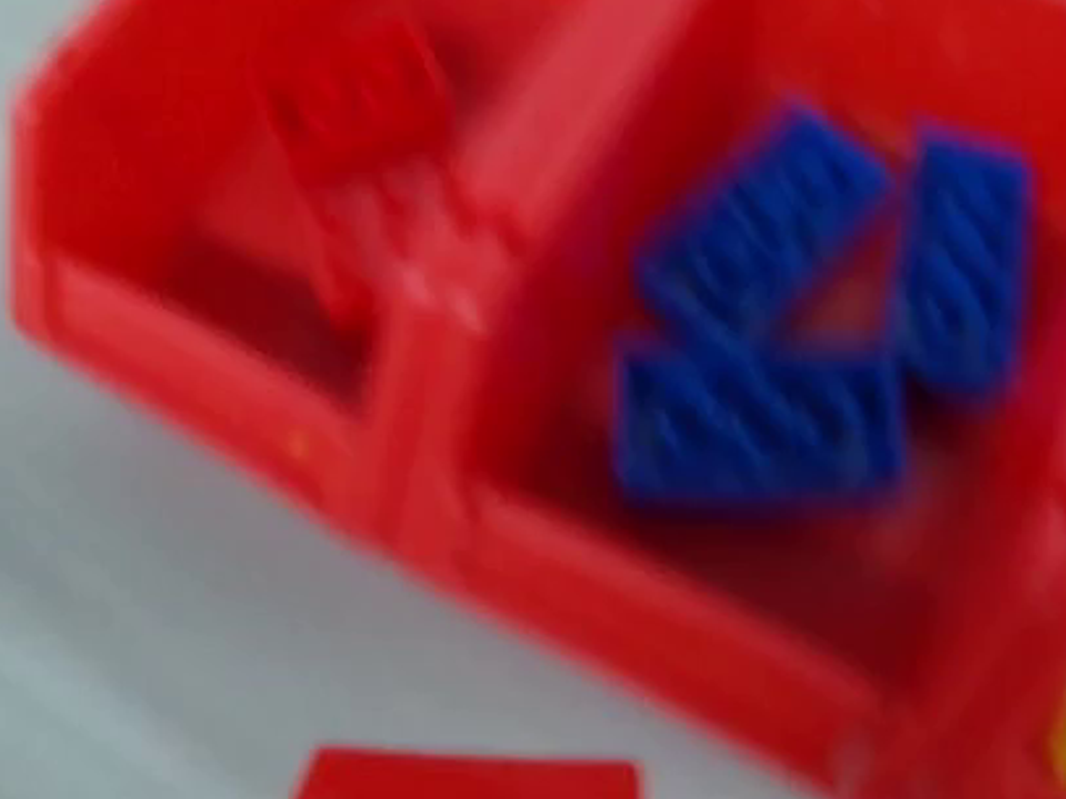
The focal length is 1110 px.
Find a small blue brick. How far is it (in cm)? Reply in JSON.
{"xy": [721, 428], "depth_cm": 23.5}
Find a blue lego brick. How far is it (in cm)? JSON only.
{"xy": [742, 252], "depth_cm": 24.8}
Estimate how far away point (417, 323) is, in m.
0.200
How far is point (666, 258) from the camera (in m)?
0.253
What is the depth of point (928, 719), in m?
0.176
